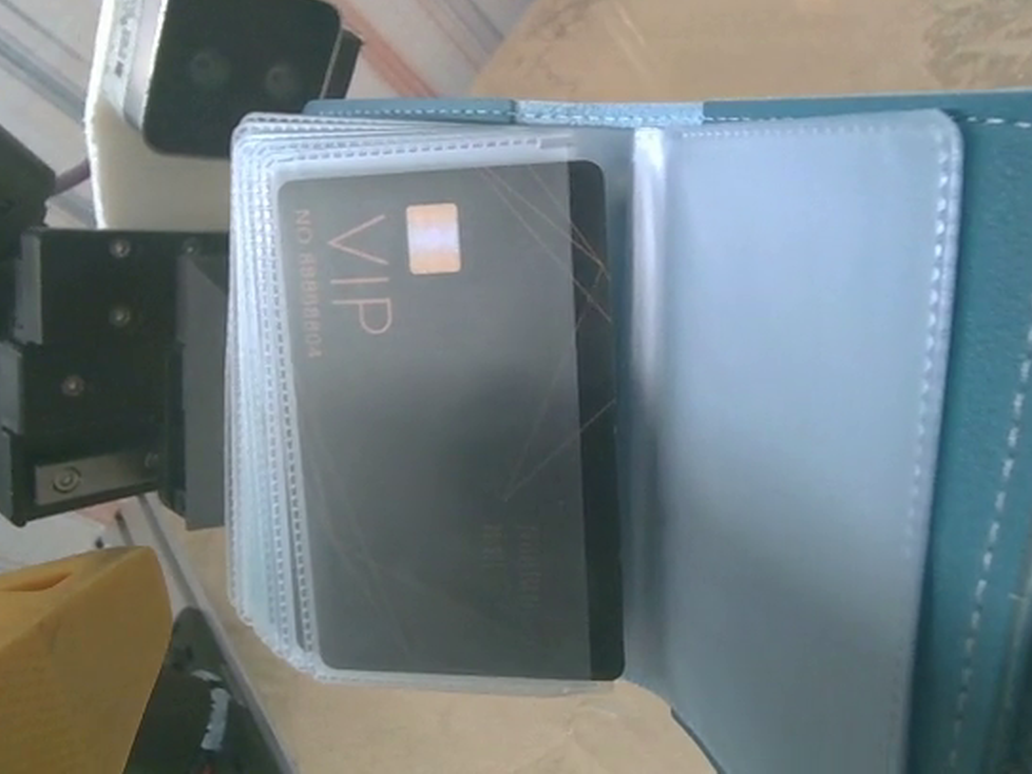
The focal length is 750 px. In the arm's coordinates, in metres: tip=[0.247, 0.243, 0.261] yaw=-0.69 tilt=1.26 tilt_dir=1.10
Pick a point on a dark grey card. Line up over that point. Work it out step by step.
Dark grey card: at (451, 328)
Going straight down, the gripper lands at: (608, 623)
Error right in the image ≈ -0.003 m
Error up in the image ≈ 0.031 m
Image right, in the arm's axes = (cos(yaw), sin(yaw)) = (cos(-0.69), sin(-0.69)) = (0.771, -0.637)
Image up, in the arm's axes = (-sin(yaw), cos(yaw)) = (0.637, 0.771)
Move = error right × image right + error up × image up = -0.003 × (0.771, -0.637) + 0.031 × (0.637, 0.771) = (0.017, 0.026) m
Goal = tip + move = (0.247, 0.243) + (0.017, 0.026) = (0.264, 0.269) m
Length of the move = √(0.017² + 0.026²) = 0.031 m
Lined up before the move (within 0.02 m)? 0.031 ≥ 0.02, so no
